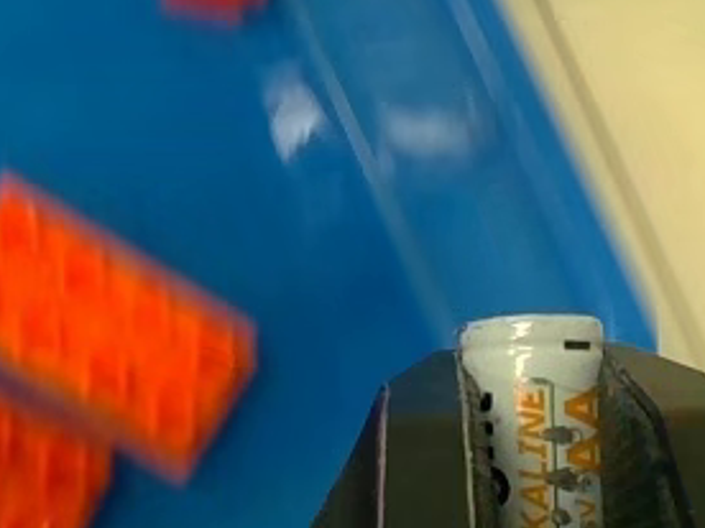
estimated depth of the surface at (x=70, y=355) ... 19.7 cm
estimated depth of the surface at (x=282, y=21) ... 24.7 cm
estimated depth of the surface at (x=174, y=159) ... 22.6 cm
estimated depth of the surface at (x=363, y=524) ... 7.0 cm
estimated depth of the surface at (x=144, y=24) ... 23.6 cm
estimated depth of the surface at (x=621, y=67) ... 26.1 cm
